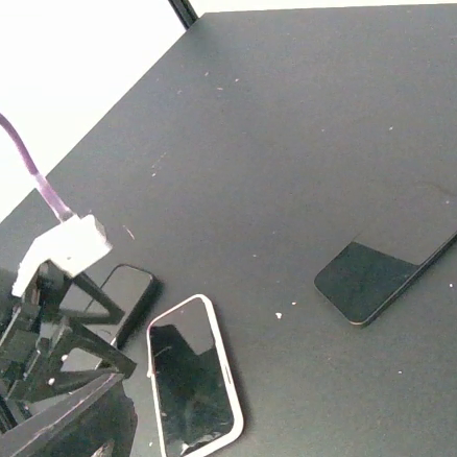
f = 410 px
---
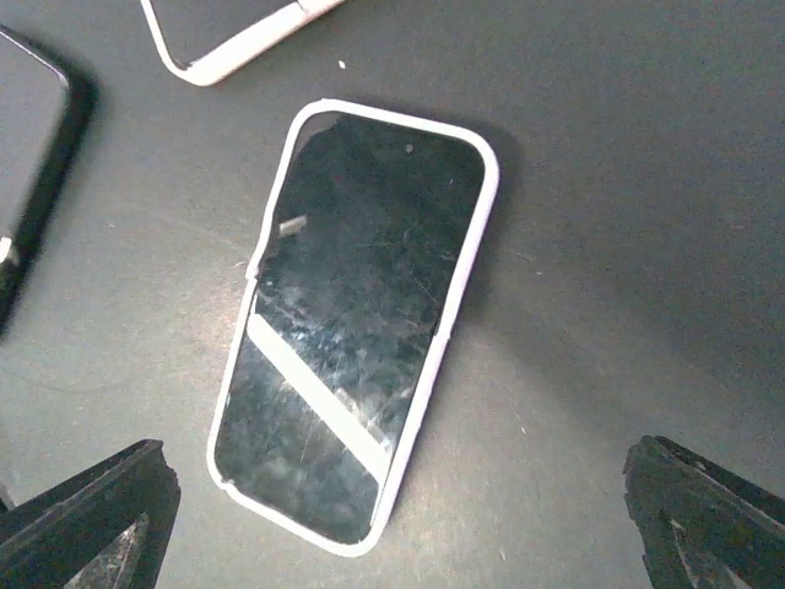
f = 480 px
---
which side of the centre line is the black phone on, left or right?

left

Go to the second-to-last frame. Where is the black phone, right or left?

right

